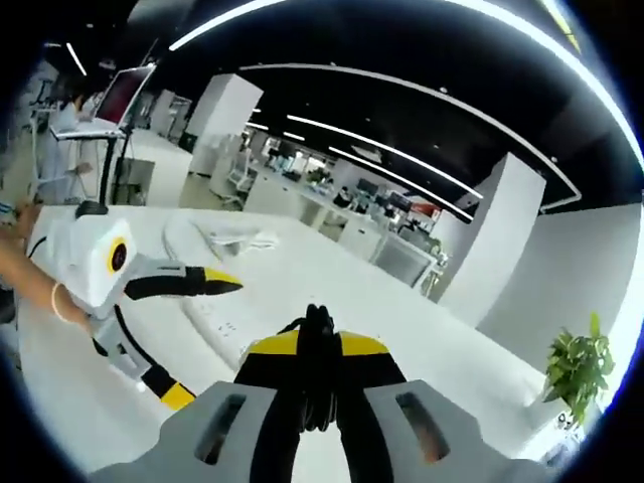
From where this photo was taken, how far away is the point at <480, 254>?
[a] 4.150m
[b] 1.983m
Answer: b
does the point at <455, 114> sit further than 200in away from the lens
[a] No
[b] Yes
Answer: a
